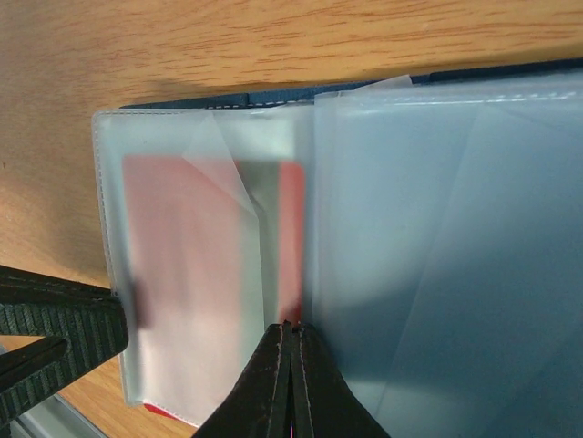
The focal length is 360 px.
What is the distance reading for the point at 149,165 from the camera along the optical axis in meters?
0.10

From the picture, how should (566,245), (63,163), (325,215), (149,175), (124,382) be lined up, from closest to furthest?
(566,245) < (325,215) < (149,175) < (124,382) < (63,163)

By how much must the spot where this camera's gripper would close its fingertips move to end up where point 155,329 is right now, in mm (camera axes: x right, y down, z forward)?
(-44, 3, 21)

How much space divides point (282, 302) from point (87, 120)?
0.11 meters

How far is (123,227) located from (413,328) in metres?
0.09

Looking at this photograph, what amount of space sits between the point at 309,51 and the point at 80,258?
139 millimetres

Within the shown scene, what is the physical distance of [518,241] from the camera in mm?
65

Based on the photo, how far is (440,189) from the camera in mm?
70

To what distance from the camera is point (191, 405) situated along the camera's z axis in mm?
120

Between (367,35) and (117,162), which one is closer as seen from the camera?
(367,35)

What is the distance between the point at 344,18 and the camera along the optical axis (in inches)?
3.10

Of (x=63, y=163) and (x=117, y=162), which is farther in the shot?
(x=63, y=163)

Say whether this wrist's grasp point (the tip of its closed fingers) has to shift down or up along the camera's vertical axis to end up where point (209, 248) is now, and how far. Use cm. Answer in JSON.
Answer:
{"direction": "up", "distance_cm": 2.5}

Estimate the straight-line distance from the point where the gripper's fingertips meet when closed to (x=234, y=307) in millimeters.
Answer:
19

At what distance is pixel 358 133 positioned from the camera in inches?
2.99

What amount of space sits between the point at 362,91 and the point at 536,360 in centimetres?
6.3

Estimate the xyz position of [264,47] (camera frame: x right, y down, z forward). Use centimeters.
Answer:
(-0.6, -4.3, 9.1)

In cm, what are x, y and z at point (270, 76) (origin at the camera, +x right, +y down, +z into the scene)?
(-0.5, -3.6, 9.2)

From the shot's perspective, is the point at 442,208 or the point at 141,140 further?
the point at 141,140

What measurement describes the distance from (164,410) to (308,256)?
0.287 feet

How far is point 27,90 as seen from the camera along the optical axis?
166mm

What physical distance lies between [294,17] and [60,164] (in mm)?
130

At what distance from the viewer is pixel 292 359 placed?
76mm

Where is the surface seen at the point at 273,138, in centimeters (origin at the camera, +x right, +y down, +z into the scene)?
(-0.4, -1.9, 8.6)

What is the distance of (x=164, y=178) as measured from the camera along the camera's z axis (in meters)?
0.10

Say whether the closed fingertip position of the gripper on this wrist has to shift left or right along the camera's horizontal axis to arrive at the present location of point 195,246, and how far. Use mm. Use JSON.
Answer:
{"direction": "left", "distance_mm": 27}

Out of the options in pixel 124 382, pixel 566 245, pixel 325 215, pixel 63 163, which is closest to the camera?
pixel 566 245
